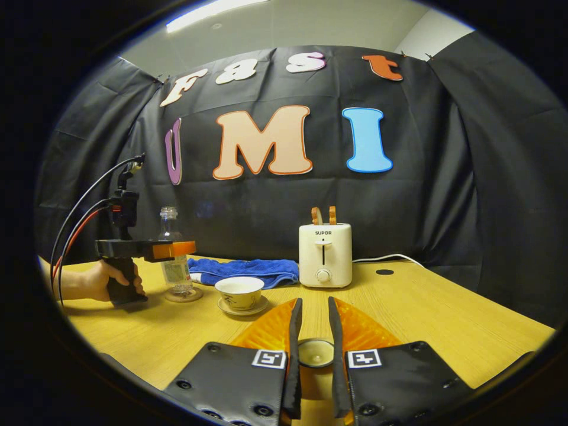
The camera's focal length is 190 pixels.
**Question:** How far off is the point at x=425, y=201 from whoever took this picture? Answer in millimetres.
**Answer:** 505mm

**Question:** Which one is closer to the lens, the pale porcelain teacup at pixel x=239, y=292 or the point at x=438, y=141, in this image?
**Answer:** the pale porcelain teacup at pixel x=239, y=292

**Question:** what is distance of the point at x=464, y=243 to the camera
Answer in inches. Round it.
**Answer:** 17in

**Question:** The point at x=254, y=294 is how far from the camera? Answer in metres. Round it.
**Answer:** 0.28m

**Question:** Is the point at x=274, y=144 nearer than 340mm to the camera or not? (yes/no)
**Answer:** no

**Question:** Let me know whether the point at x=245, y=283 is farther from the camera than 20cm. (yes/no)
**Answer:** yes

